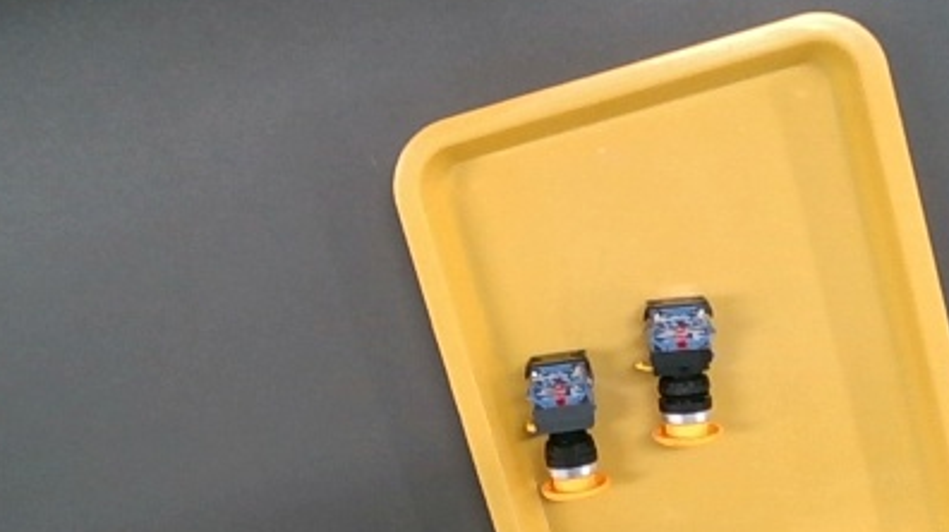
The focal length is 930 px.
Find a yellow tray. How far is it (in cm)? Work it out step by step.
Pixel: (458, 295)
Opposite edges: (464, 430), (943, 294)
Apparent size = sqrt((943 - 464)**2 + (430 - 294)**2) = 498 px
Physical size ~ 26.5 cm
Depth = focal length * physical size / apparent size = 930 * 26.5 / 498 = 49.5 cm
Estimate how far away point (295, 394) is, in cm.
55.5
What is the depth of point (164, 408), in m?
0.564
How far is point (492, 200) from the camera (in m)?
0.522
